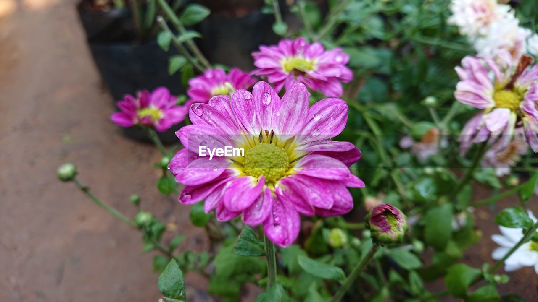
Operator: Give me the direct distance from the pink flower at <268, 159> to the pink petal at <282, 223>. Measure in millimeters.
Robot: 25 millimetres
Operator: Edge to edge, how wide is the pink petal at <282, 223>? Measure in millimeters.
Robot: 11 millimetres
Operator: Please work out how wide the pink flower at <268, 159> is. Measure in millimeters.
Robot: 56 millimetres
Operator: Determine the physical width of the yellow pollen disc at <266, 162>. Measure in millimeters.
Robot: 15 millimetres
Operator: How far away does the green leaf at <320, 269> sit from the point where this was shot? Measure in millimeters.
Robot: 164 millimetres
